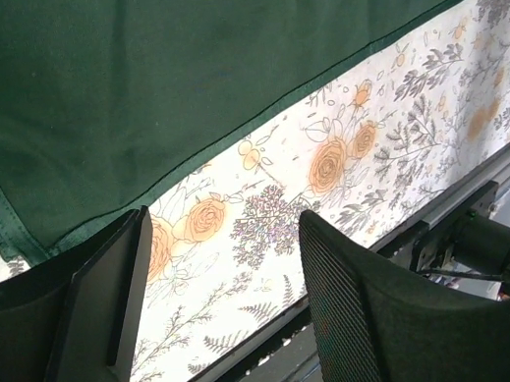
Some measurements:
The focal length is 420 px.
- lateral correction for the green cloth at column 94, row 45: left
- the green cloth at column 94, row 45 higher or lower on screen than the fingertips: higher
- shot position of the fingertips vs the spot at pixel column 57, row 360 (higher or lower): higher
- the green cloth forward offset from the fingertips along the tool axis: 5 cm
